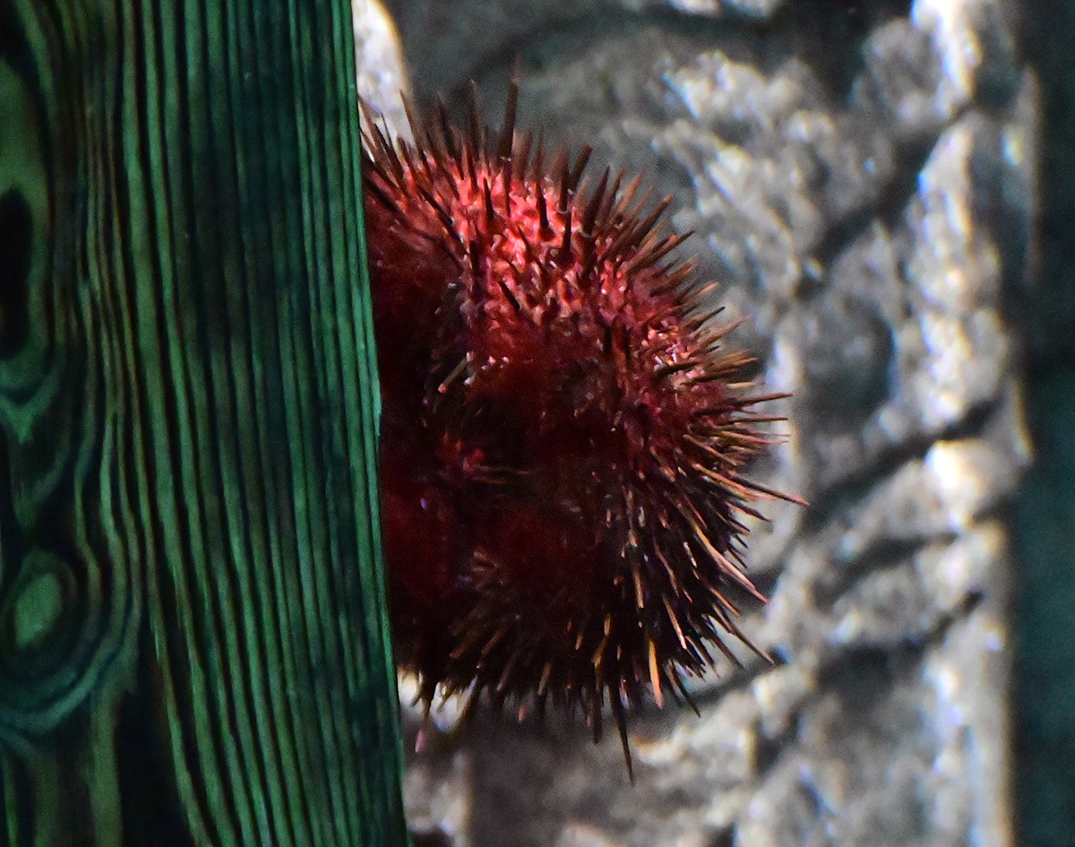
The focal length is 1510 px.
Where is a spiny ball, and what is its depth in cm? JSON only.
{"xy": [552, 429], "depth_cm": 28.0}
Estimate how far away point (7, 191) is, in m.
0.20
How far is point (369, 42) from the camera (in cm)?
38.9
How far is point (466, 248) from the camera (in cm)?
28.1
